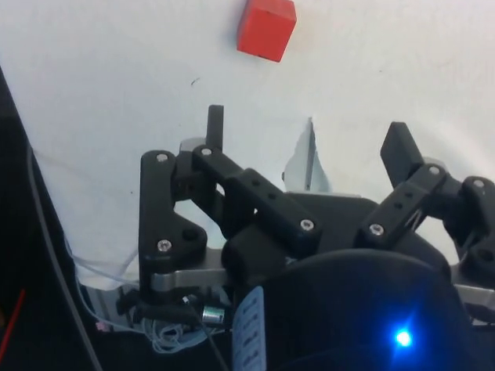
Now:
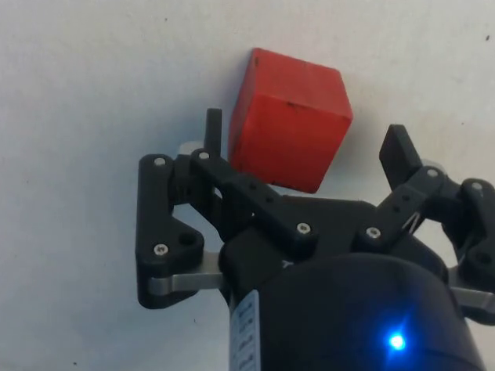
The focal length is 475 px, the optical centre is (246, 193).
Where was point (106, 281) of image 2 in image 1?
[159, 129]
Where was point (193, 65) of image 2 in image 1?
out of view
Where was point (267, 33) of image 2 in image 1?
out of view
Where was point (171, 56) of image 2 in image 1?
out of view
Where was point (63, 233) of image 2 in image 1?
[139, 95]
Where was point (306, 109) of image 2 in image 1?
[275, 14]
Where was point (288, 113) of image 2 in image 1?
[267, 16]
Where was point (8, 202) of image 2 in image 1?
[111, 72]
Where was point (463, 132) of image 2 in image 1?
[357, 39]
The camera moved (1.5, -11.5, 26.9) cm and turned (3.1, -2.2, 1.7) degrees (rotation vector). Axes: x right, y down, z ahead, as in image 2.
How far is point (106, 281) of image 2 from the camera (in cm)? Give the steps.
Match in image 1: (159, 129)
Lens distortion: small
Without the rotation = (159, 129) rotated by (-3.1, 2.2, -1.7) degrees = (177, 158)
Parallax in y = 158 - 281 = -123 px
Pixels from centre = 158 - 193 = -35 px
Depth = (focal length * move down - pixels from centre * move ahead) / parallax = (475 * (-11.5) - (-35) * 26.9) / (-123) = (-5462.5 - (-941.5)) / (-123) = -4521 / (-123) = 36.8 cm
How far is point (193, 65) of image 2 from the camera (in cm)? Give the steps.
Match in image 1: out of view, so can't triangulate
Depth: about 25.7 cm
